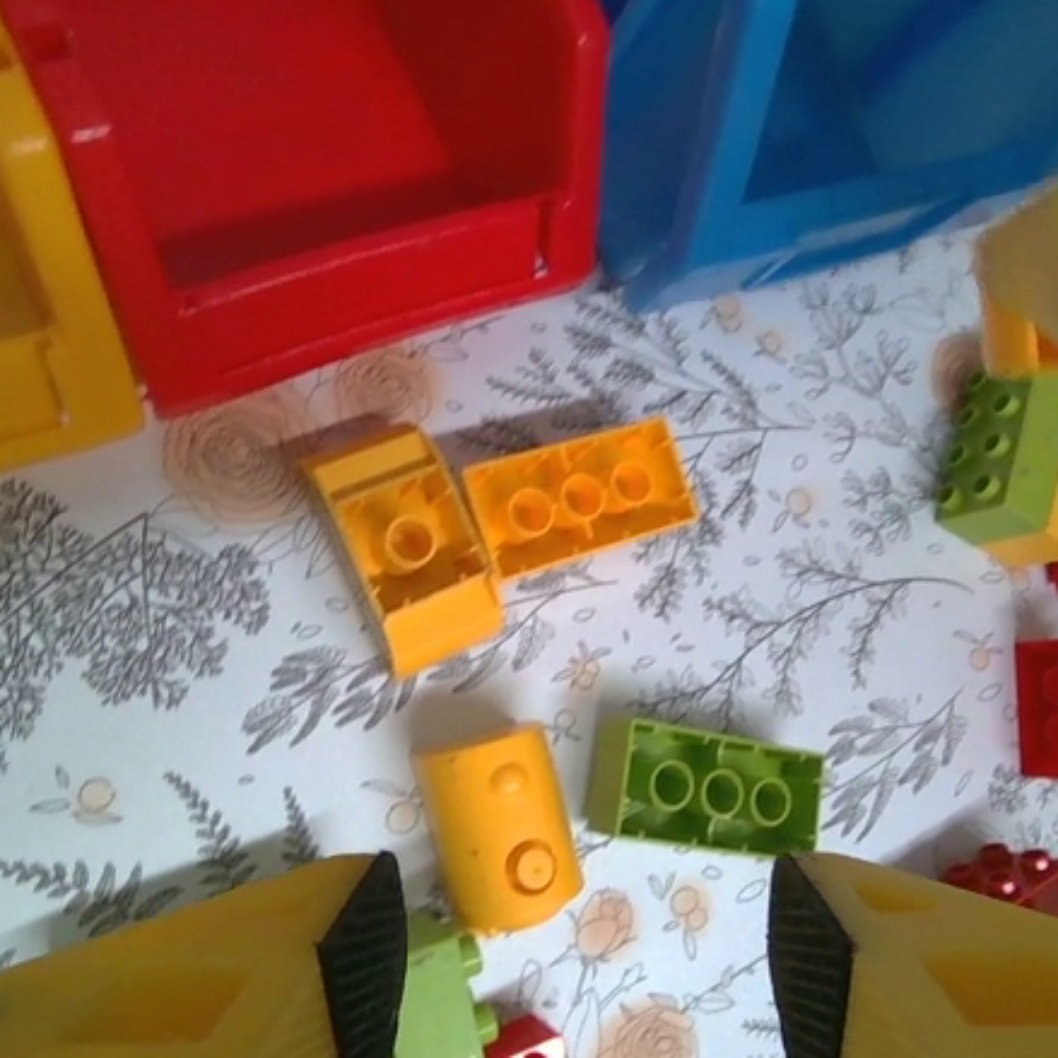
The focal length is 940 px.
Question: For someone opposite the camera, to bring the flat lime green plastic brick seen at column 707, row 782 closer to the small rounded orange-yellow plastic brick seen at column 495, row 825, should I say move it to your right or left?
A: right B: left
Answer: A

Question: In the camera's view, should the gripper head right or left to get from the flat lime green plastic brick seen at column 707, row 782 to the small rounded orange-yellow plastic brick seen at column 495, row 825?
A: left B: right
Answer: A

